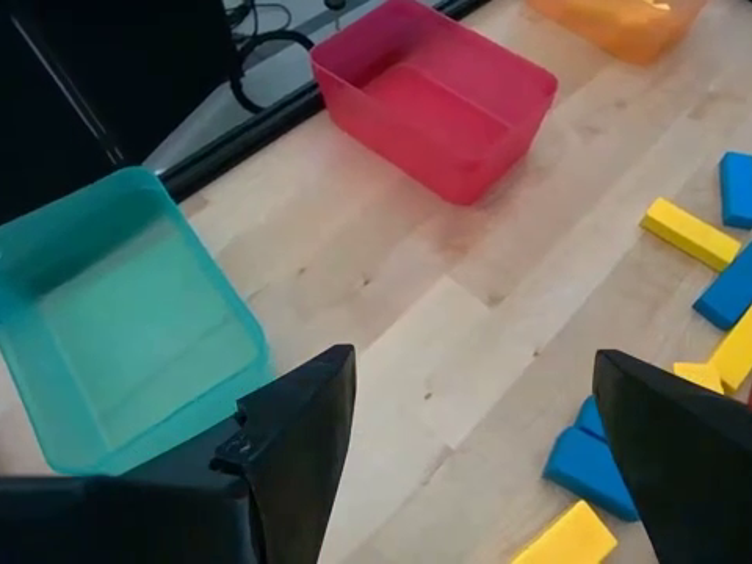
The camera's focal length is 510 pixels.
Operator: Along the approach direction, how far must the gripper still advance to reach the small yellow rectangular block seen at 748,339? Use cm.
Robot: 23.7cm
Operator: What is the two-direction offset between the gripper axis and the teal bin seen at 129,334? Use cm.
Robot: left 22.5cm, down 10.0cm
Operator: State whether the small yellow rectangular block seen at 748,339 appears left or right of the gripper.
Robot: right
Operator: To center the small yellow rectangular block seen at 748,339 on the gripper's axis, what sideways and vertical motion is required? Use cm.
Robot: right 22.3cm, down 10.6cm
